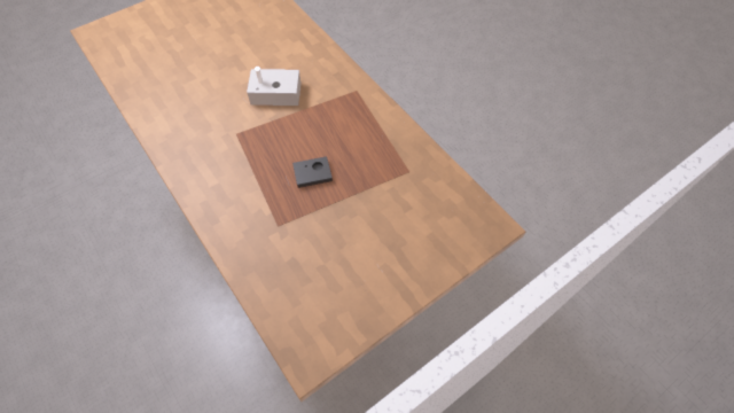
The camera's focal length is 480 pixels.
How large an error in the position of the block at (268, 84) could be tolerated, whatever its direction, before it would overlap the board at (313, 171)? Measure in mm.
176
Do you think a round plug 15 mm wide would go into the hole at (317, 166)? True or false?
true
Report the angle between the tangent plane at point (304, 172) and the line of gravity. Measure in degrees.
89
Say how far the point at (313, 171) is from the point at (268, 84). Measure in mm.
261
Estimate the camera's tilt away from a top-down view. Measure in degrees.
30
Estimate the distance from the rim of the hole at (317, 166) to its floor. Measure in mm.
11
